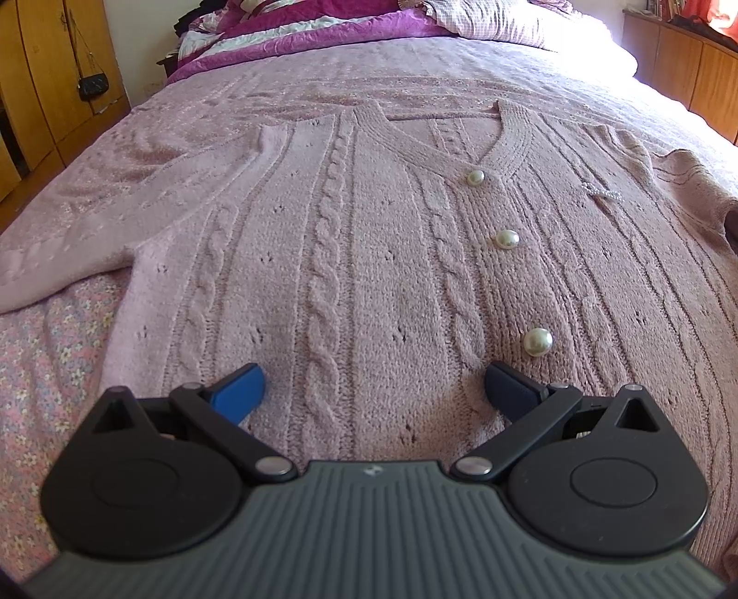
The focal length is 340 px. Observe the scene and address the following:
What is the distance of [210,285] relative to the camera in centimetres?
17.6

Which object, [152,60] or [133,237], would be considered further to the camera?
[152,60]

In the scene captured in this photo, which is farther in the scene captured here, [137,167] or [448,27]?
[448,27]

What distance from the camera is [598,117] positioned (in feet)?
1.185

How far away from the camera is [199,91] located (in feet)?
2.249

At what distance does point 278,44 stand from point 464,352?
1.201 metres

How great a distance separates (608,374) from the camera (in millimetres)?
126

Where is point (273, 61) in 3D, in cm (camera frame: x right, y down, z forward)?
(-30.7, -68.0, 85.6)

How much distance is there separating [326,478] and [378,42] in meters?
1.118

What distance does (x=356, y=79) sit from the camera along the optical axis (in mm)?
476

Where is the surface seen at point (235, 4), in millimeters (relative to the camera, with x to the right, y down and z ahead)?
(-735, -1478, 1248)

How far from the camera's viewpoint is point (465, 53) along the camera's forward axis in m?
0.699

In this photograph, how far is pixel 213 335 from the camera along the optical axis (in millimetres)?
154

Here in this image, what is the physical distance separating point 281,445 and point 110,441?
0.243 feet

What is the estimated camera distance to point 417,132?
29.9 centimetres

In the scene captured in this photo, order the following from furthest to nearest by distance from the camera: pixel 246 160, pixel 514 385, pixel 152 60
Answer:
1. pixel 152 60
2. pixel 246 160
3. pixel 514 385

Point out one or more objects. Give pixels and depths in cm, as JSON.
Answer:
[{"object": "cardigan", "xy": [369, 258], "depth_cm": 18.4}]

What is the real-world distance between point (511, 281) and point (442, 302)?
3.9 cm
